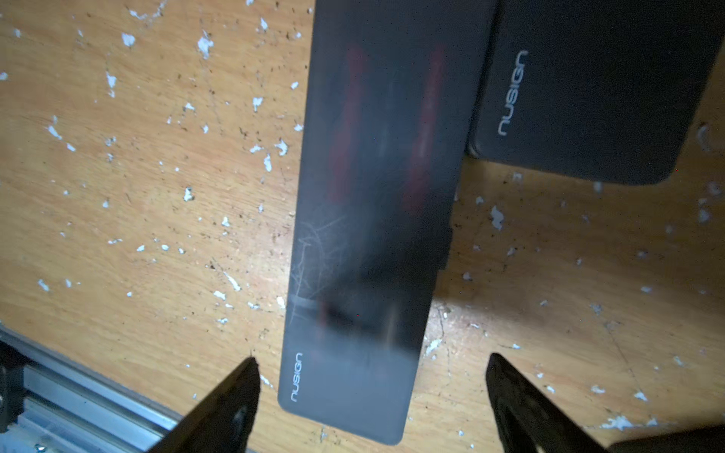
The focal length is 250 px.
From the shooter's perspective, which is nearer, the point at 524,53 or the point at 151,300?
the point at 524,53

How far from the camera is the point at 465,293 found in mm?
133

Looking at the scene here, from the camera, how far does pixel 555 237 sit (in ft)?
0.398

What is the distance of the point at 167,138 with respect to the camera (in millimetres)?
150

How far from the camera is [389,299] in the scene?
11.4cm

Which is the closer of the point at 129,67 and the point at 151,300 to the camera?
the point at 129,67

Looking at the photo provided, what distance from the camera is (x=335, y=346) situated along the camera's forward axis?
0.122 meters

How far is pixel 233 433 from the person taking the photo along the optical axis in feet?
0.267

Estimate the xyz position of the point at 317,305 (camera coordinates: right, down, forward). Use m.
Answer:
(-0.023, 0.036, 0.120)

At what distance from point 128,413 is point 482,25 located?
12.57 inches

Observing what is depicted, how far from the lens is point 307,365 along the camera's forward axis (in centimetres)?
12.7

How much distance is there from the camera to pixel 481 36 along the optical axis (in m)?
0.092

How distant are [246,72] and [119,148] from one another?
0.320 feet

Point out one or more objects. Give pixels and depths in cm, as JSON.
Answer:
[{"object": "long black pencil case", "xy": [365, 236], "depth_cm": 11.1}]

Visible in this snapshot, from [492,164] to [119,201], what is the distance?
0.741 ft

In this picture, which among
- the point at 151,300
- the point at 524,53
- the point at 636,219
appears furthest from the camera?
the point at 151,300

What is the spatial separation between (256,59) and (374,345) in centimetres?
14.8

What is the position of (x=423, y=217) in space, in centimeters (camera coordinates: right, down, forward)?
(2.4, -0.3, 10.5)
